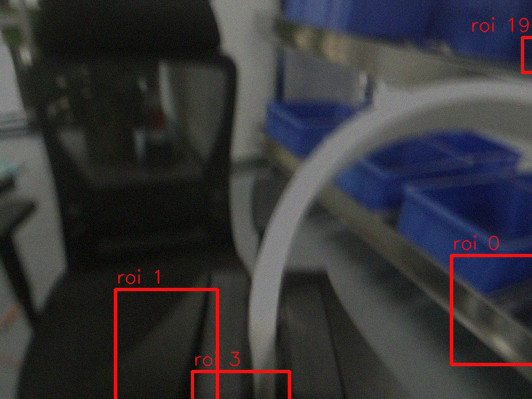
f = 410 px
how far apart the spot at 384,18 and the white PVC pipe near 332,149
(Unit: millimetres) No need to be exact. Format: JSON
{"result_mm": 1687}

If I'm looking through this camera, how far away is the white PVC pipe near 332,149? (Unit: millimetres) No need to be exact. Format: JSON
{"result_mm": 117}

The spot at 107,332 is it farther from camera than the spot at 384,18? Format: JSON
{"result": false}

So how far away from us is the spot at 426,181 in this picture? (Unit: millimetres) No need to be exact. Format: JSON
{"result_mm": 1388}

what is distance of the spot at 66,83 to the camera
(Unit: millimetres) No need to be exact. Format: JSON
{"result_mm": 884}

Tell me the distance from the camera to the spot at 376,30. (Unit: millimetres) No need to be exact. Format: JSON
{"result_mm": 1620}

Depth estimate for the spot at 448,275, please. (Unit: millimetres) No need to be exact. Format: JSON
{"result_mm": 1036}

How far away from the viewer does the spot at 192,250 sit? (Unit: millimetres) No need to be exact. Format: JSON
{"result_mm": 1089}

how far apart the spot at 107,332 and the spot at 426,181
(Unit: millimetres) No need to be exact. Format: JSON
{"result_mm": 1077}

